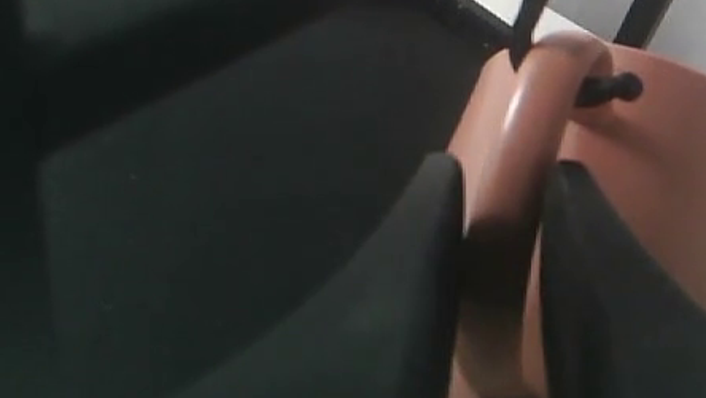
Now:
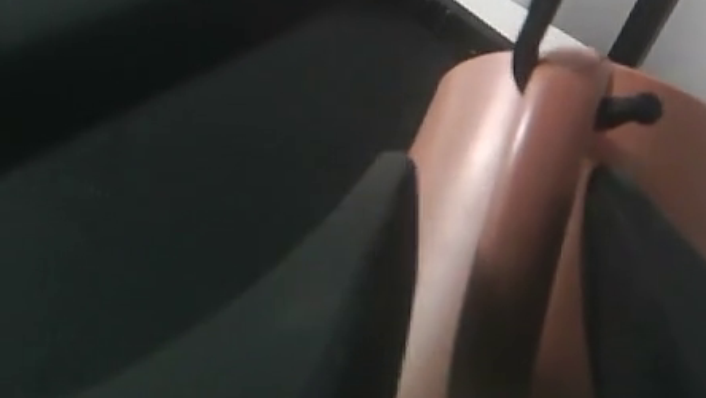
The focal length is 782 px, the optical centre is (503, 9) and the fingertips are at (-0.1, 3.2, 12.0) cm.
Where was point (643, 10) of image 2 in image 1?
out of view
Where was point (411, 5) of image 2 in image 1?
[425, 1]
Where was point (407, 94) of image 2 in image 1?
[423, 85]
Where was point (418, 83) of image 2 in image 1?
[434, 74]
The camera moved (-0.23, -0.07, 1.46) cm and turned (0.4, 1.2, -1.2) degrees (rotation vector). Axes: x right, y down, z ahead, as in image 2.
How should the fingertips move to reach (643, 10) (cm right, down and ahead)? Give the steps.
Match in image 1: out of view, so can't triangulate
Estimated depth ≈ 22.7 cm
Right of the camera = (x - centre x) · depth / focal length = (643 - 503) · 22.7 / 782 = 4.1 cm
Down from the camera = (y - centre y) · depth / focal length = (10 - 9) · 22.7 / 782 = 0.0 cm
Offset = (right, down, depth) - fingertips = (4.1, 0.0, 22.7) - (-0.1, 3.2, 12.0) = (4.2, -3.2, 10.7) cm
Would the fingertips close on that exact spot? no
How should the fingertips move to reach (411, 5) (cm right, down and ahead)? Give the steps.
Match in image 1: (425, 1)
Lens distortion: small
Corrected for the turn = (425, 1) rotated by (-0.4, -1.2, 1.2) degrees = (409, 5)
Shift in x = 409 - 411 = -2 px, too small to triangulate
Estimated depth ≈ 31.4 cm
Right of the camera = (x - centre x) · depth / focal length = (411 - 503) · 31.4 / 782 = -3.7 cm
Down from the camera = (y - centre y) · depth / focal length = (5 - 9) · 31.4 / 782 = -0.2 cm
Offset = (right, down, depth) - fingertips = (-3.7, -0.2, 31.4) - (-0.1, 3.2, 12.0) = (-3.6, -3.4, 19.4) cm
Would the fingertips close on that exact spot? no
